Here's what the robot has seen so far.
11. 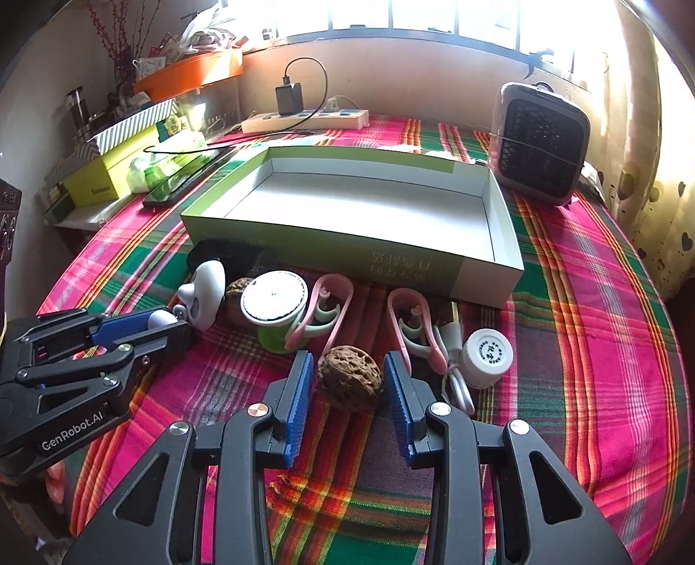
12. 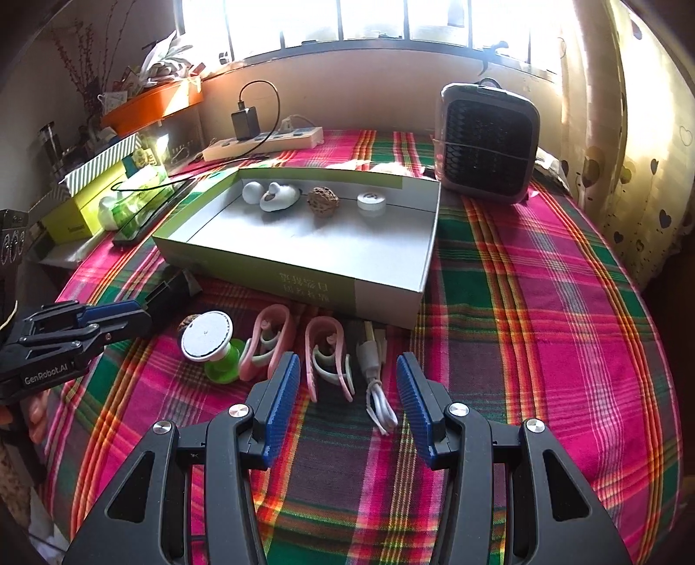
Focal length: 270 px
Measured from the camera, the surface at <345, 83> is 17.9 inches away.
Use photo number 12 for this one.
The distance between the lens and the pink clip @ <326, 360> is 5.6 inches.
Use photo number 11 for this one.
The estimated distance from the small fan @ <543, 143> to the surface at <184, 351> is 14.3 inches.
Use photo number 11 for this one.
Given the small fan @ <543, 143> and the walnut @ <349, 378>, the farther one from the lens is the small fan.
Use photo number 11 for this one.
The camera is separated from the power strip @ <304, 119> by 16.1 inches.
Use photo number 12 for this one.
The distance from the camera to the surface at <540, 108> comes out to 14.5 inches.
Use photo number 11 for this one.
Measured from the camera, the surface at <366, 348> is 5.5 inches away.
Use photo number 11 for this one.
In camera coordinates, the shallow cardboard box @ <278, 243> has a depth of 6.5 inches.
